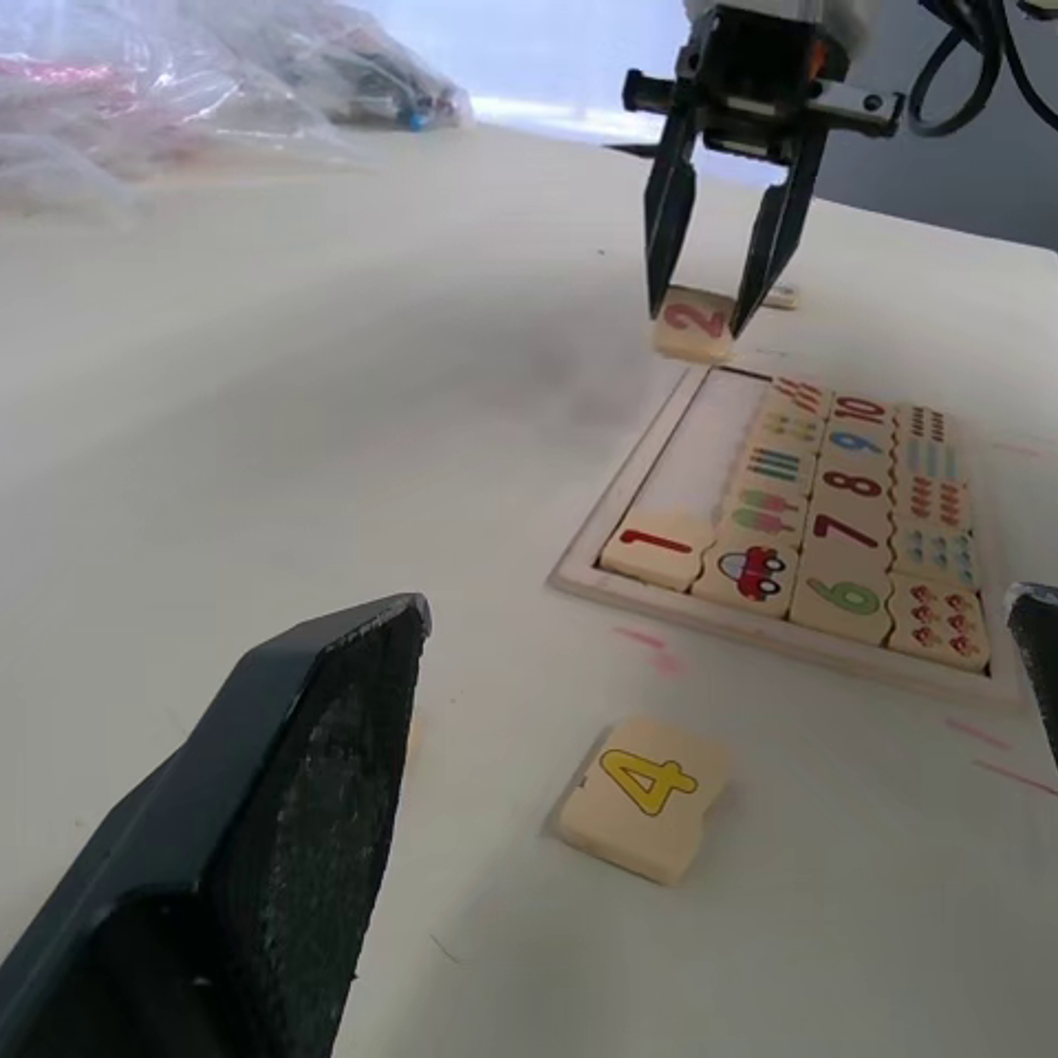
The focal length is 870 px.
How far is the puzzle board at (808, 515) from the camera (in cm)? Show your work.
Actual span ≈ 12.9 cm
Edge pixels: (626, 465), (1000, 569)
Span in pixels = sqrt((1000 - 626)^2 + (569 - 465)^2) = 388 px
Depth = focal length * actual span / span in pixels = 870 * 12.9 / 388 = 28.9 cm
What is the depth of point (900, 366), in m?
0.441
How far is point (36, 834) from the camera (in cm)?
15.3
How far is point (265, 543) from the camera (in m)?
0.236
